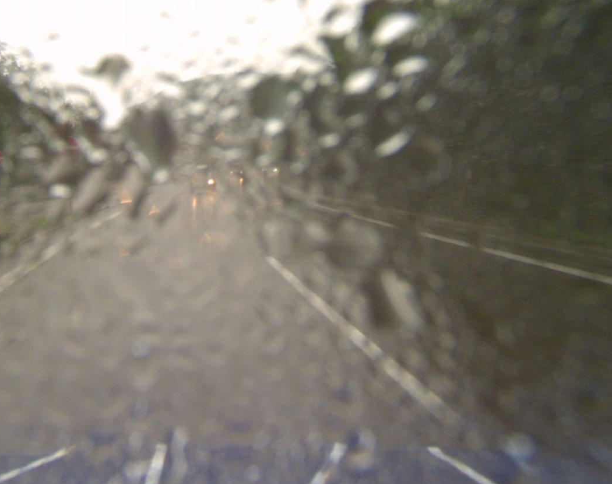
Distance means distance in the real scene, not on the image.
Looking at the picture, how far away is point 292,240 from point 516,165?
5.02 meters

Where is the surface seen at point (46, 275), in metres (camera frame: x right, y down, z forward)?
(-4.22, 0.60, 7.97)

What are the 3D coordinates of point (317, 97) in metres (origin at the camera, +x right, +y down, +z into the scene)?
(0.52, -10.64, 39.67)

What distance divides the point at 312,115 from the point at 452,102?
2627 centimetres

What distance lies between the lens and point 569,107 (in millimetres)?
12082

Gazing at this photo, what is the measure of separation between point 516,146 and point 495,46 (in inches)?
134

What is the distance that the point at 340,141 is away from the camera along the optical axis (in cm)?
2913

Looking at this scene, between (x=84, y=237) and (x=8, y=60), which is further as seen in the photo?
(x=8, y=60)

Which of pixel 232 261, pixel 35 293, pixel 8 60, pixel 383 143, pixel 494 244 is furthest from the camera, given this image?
pixel 8 60

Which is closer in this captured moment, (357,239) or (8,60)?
(357,239)

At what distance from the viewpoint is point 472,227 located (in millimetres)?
14046

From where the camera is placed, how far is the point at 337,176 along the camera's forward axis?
2765 cm

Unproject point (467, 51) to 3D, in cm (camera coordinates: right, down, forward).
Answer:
(437, -554, 1658)

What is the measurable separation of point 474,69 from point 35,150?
3998 cm

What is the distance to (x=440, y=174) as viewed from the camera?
16440mm

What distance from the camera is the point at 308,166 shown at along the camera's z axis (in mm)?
37246

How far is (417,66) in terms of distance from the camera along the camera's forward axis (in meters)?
20.3

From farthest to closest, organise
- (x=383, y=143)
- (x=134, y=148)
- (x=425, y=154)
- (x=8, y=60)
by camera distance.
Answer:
(x=134, y=148)
(x=8, y=60)
(x=383, y=143)
(x=425, y=154)

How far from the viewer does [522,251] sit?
11.1m

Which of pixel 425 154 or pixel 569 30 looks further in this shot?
pixel 425 154

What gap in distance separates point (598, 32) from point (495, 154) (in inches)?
128

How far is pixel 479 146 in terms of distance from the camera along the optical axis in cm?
1480

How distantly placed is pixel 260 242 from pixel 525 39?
25.9 feet
